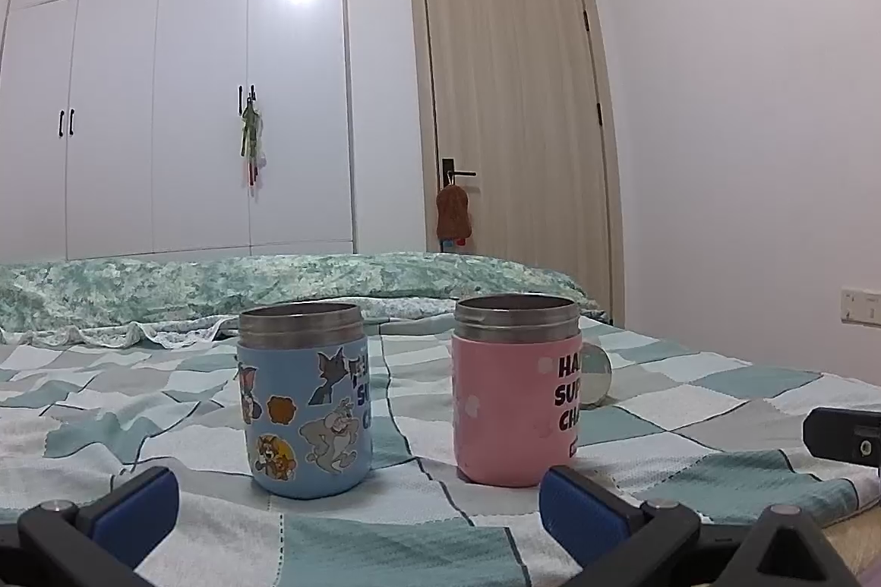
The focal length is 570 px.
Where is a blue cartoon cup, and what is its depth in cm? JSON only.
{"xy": [306, 388], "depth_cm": 32.8}
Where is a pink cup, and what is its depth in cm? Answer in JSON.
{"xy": [516, 347], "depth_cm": 31.8}
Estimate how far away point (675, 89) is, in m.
1.919
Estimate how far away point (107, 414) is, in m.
0.477
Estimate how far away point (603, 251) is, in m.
2.472
